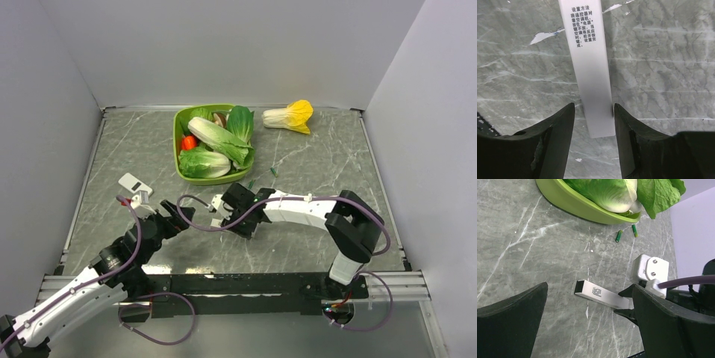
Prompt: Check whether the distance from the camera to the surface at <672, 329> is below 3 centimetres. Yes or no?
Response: No.

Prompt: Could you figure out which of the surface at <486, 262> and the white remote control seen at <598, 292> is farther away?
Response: The white remote control seen at <598, 292>.

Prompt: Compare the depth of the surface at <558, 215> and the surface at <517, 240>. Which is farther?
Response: The surface at <558, 215>.

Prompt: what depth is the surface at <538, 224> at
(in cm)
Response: 26.2 centimetres.

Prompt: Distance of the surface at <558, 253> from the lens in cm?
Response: 28.1 centimetres.

